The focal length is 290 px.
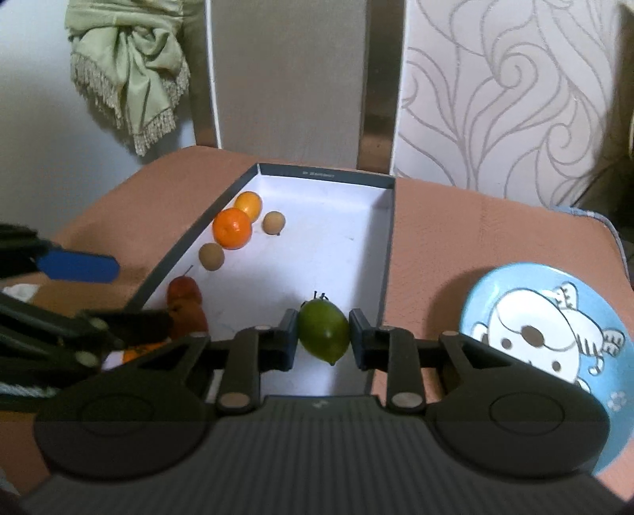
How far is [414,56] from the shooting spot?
0.393 m

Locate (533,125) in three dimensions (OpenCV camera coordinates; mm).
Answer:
(375, -211, 390)

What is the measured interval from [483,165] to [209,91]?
1.723 feet

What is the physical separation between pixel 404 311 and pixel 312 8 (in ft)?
1.437

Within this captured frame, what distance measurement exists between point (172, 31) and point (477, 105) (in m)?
0.547

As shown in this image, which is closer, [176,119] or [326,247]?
[326,247]

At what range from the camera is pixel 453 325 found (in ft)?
0.714

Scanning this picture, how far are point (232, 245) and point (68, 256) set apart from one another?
16.3 centimetres

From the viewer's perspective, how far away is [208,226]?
0.276m

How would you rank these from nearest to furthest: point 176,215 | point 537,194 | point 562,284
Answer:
point 562,284 < point 176,215 < point 537,194

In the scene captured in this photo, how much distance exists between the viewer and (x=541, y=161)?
16.54 inches

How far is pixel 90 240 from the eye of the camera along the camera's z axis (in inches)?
11.51

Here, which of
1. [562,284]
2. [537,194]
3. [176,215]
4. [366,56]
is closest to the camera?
[562,284]

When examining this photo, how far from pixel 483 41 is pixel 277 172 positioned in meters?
0.397

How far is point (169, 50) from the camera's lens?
1.239ft

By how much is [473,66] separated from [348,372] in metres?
0.480

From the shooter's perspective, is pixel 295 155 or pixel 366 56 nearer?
pixel 366 56

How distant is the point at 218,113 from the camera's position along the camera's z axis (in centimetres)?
50.0

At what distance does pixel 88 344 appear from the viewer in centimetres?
7.5

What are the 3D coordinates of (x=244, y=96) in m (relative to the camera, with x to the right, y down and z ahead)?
(-0.138, -0.265, 0.466)

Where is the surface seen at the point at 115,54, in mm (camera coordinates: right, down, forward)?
(-343, -317, 320)

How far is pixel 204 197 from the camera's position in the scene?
36.6 cm

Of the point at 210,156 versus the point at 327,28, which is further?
the point at 210,156
